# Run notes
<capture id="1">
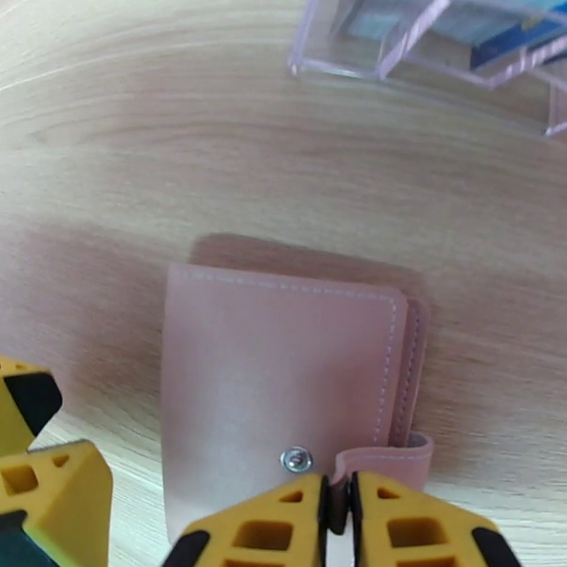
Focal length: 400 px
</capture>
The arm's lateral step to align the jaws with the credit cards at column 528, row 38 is 46 millimeters right.
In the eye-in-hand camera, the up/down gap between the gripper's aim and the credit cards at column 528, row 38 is 108 millimeters up.
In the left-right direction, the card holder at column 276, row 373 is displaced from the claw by 19 millimeters left.
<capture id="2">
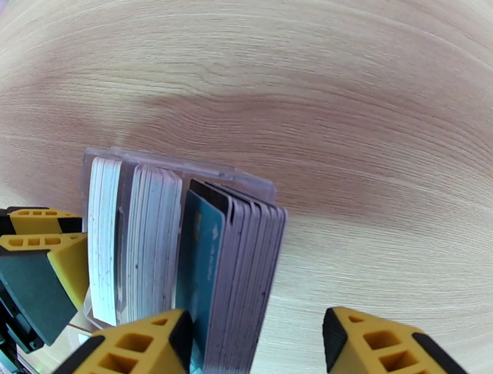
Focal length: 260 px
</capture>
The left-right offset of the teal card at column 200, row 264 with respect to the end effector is 21 millimeters left.
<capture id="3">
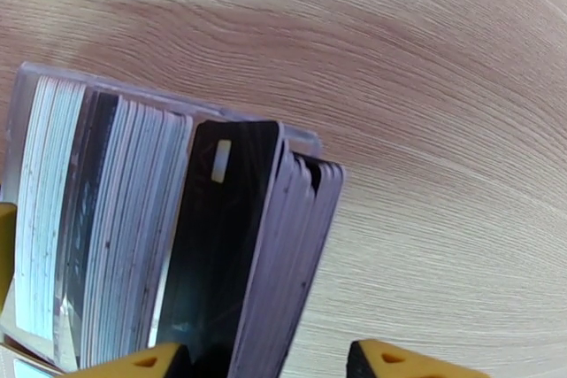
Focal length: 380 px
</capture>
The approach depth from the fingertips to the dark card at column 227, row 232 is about 9 millimeters.
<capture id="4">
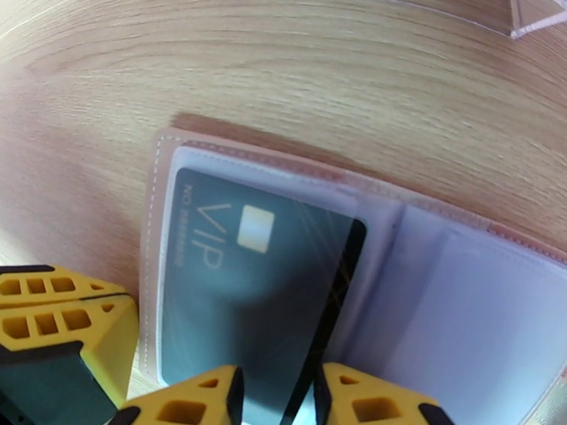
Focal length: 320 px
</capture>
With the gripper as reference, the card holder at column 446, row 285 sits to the right.
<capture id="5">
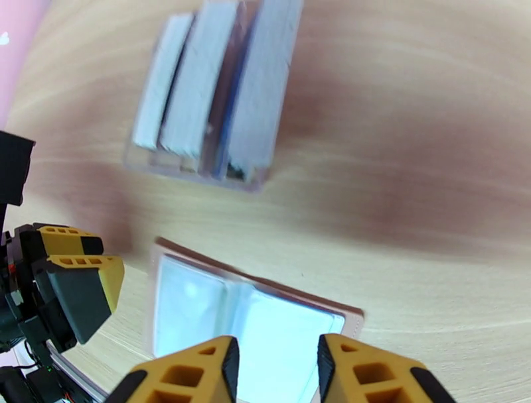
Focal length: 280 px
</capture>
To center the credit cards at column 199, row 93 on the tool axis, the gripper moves 36 millimeters left and 78 millimeters up.
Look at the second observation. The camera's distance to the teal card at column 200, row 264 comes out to 86 millimeters.
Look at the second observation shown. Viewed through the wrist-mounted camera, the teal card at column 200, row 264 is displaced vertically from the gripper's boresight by 24 millimeters up.
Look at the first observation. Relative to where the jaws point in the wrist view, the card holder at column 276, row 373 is 15 millimeters up.
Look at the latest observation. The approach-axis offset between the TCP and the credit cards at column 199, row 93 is 66 millimeters.
